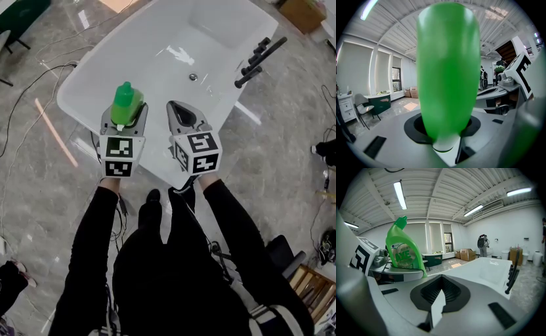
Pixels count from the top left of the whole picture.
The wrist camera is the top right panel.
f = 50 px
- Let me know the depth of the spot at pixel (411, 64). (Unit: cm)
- 330.6 cm
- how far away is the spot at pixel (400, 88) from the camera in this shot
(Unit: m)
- 2.633 m
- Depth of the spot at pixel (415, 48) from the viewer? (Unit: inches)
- 85.4 in
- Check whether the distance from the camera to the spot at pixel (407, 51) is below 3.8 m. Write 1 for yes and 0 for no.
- 1
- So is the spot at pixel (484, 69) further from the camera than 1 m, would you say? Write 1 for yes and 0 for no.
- 1
